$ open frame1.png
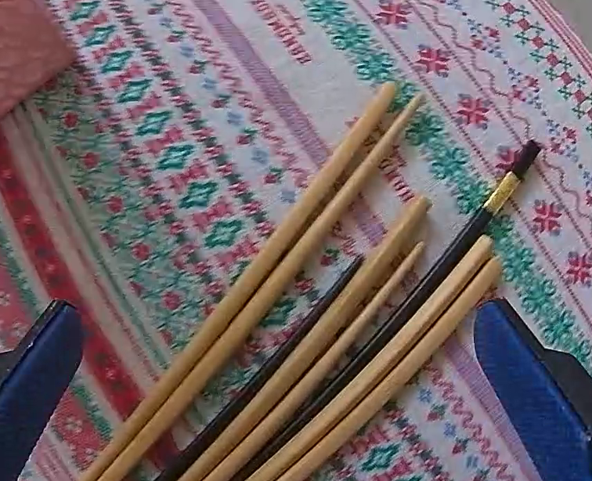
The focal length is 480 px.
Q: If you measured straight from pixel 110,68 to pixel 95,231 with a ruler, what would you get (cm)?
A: 7.1 cm
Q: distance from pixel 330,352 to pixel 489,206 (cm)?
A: 8.5 cm
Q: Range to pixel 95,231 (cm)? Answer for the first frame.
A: 18.0 cm
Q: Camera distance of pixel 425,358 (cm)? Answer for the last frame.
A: 17.7 cm
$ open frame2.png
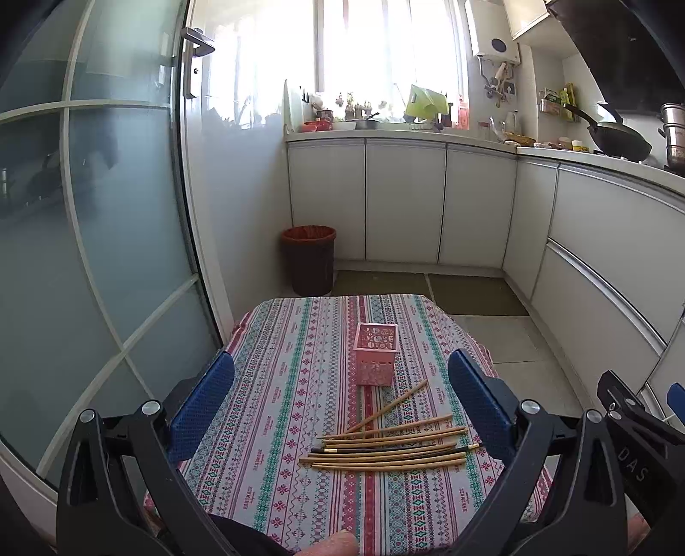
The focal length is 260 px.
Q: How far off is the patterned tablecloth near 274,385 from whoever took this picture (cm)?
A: 47.7 cm
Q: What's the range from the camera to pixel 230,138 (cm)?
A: 71.3 cm
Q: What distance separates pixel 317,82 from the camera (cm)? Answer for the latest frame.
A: 153.4 cm
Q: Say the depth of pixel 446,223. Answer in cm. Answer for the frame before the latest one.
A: 18.8 cm
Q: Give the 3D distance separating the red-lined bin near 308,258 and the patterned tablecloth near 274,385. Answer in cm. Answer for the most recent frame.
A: 76.7 cm
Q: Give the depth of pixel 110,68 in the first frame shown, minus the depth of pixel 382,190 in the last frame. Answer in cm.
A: -106.3 cm
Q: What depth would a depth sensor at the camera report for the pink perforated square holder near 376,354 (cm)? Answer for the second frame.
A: 43.8 cm
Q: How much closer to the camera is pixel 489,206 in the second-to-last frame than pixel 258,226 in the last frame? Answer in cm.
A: 82.2 cm
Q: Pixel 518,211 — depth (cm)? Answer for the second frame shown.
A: 110.5 cm
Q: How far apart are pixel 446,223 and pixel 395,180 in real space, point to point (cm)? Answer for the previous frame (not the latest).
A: 2.7 cm
